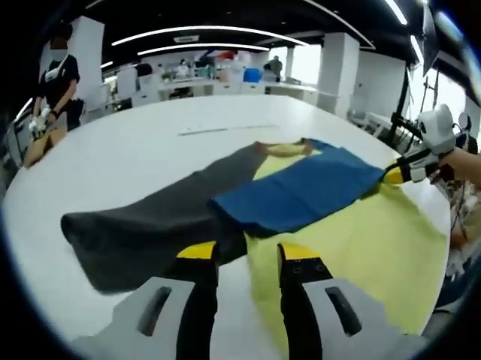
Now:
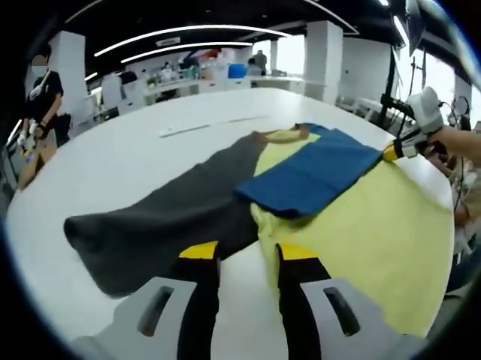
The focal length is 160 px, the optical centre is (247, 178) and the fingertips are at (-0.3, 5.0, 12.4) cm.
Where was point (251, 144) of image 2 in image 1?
[253, 154]
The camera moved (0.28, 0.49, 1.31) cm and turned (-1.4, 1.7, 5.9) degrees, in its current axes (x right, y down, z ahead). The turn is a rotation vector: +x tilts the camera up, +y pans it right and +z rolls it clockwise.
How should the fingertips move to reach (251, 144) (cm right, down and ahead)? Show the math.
In image 1: (253, 154)
Lens distortion: small
Without the rotation = (253, 154) rotated by (1.4, -1.7, -5.9) degrees = (246, 150)
Shift in y = 150 - 144 = 6 px, too small to triangulate
Depth ≈ 27.8 cm
Right of the camera = (x - centre x) * depth / focal length = (251 - 247) * 27.8 / 160 = 0.7 cm
Down from the camera = (y - centre y) * depth / focal length = (144 - 178) * 27.8 / 160 = -5.9 cm
From the fingertips = (right, down, depth) - fingertips = (0.7, -5.9, 27.8) - (-0.3, 5.0, 12.4) = (1.0, -10.9, 15.4) cm
Between the fingers? no
